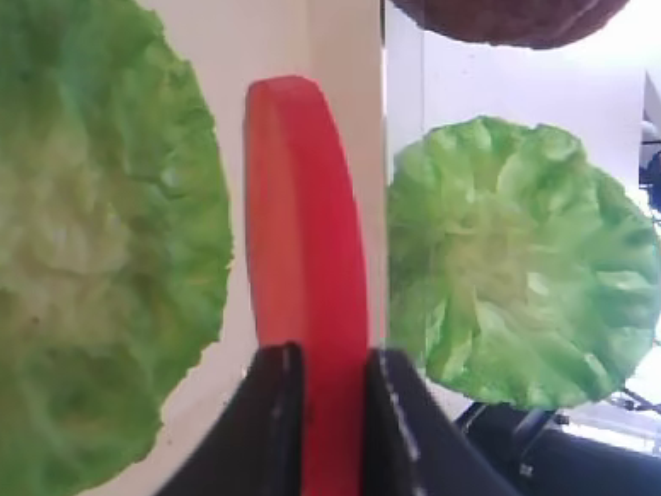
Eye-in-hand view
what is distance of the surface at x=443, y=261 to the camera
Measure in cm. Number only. 33.3
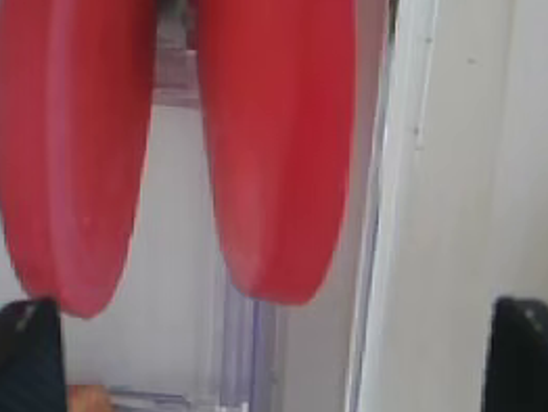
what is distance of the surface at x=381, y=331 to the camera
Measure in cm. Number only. 24.1
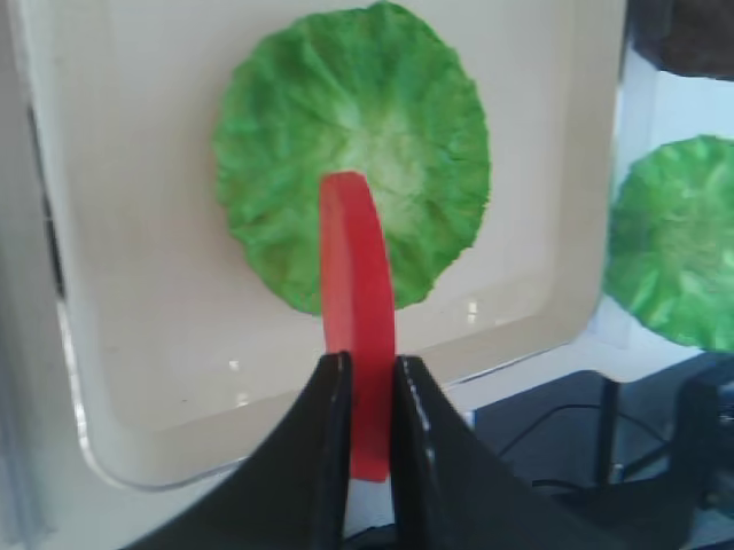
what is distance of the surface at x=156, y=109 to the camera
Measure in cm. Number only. 19.5
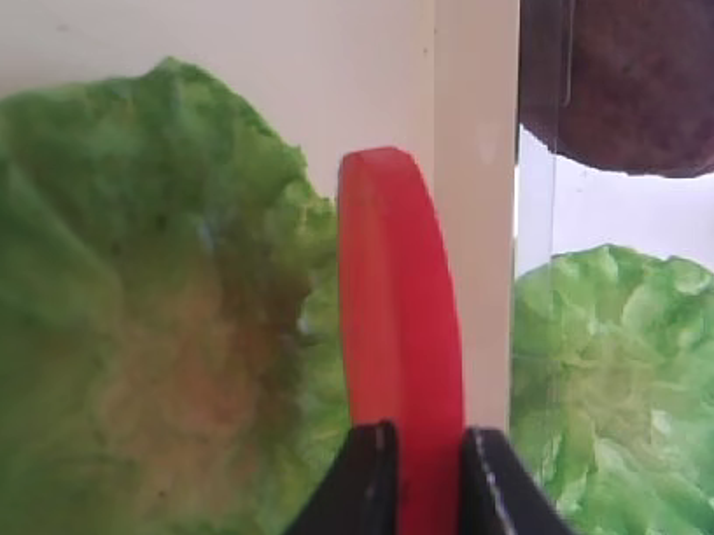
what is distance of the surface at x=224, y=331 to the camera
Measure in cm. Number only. 17.1
